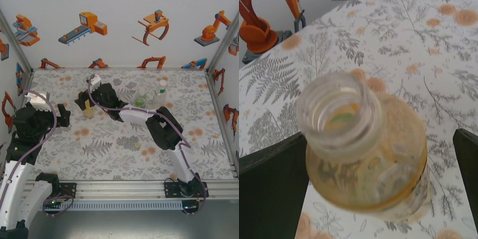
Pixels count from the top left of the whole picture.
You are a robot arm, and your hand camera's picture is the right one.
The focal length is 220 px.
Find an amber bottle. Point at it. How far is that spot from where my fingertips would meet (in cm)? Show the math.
Where the fingertips would meet: pixel (385, 132), depth ≈ 14.9 cm
Amber bottle: pixel (365, 156), depth ≈ 8.9 cm
Forward = object depth - fingertip depth = 8.9 - 14.9 = -6.0 cm
Right of the fingertips ≈ -0.7 cm
Down from the fingertips ≈ 0.2 cm
Distance = √(forward² + right² + down²) = √((-6.0)² + (-0.7)² + 0.2²) = 6.0 cm
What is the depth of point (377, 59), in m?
0.364
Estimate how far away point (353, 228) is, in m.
0.245
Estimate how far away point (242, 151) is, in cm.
32.6
